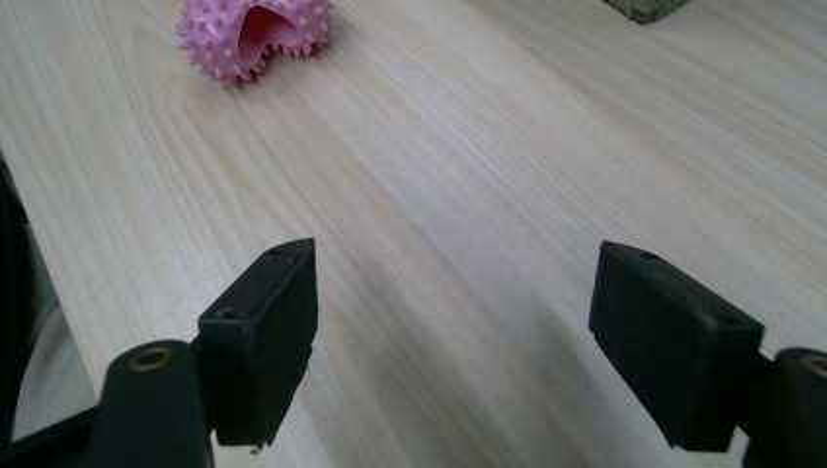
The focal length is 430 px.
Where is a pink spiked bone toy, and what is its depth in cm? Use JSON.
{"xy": [229, 30], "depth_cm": 14.6}
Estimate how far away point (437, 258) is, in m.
0.132
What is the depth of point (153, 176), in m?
0.155
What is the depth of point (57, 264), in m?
0.144
